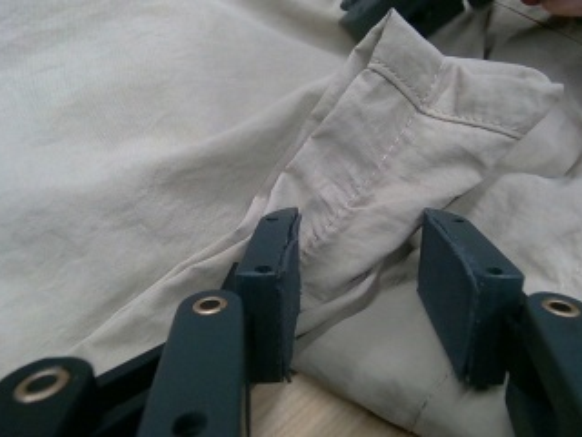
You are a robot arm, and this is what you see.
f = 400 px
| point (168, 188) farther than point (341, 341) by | 4.5 cm |
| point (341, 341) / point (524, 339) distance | 4.7 cm |
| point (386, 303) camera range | 11.0 cm |
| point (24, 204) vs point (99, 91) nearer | point (24, 204) |
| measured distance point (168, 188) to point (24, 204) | 4.6 cm |
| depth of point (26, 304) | 11.6 cm |
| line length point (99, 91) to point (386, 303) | 15.3 cm |
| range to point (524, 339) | 6.5 cm |
